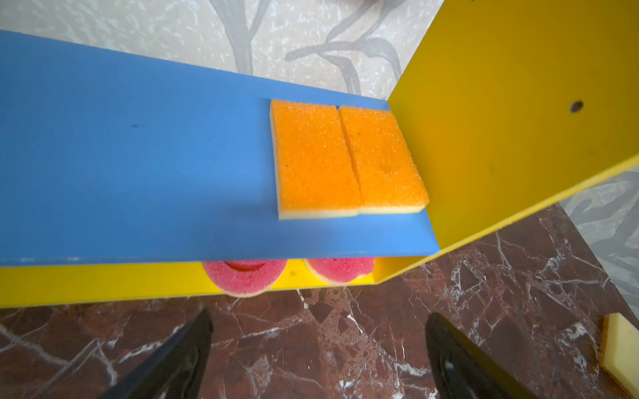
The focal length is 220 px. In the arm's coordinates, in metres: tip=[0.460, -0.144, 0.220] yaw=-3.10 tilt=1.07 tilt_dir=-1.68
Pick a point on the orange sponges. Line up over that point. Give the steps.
Orange sponges: at (315, 155)
Spot straight below the gripper: (270, 347)
Offset right in the picture ~ 0.011 m
Offset up in the picture ~ 0.133 m
Picture right, in the arm's axes = (cos(yaw), sin(yaw)) = (cos(-3.10), sin(-3.10)) = (-0.999, -0.042)
Picture up, in the arm's axes = (-sin(yaw), cos(yaw)) = (0.042, -0.999)
Move = offset right * picture right + offset up * picture up = 0.011 * (-0.999, -0.042) + 0.133 * (0.042, -0.999) = (-0.005, -0.133) m
Target = tip + move = (0.460, -0.144) + (-0.005, -0.133) = (0.455, -0.277) m
Distance to move = sqrt((-0.005)**2 + (-0.133)**2) = 0.133 m
Already lined up (within 0.02 m)? 0.133 >= 0.02, so no
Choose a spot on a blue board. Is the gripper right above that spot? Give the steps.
Blue board: at (138, 155)
Spot straight below the gripper: (270, 347)
Offset right in the picture ~ -0.131 m
Offset up in the picture ~ 0.119 m
Picture right, in the arm's axes = (cos(yaw), sin(yaw)) = (cos(-3.10), sin(-3.10)) = (-0.999, -0.042)
Picture up, in the arm's axes = (-sin(yaw), cos(yaw)) = (0.042, -0.999)
Move = offset right * picture right + offset up * picture up = -0.131 * (-0.999, -0.042) + 0.119 * (0.042, -0.999) = (0.136, -0.113) m
Target = tip + move = (0.460, -0.144) + (0.136, -0.113) = (0.596, -0.257) m
Distance to move = sqrt(0.136**2 + (-0.113)**2) = 0.177 m
Lined up (within 0.02 m)? 0.177 >= 0.02, so no
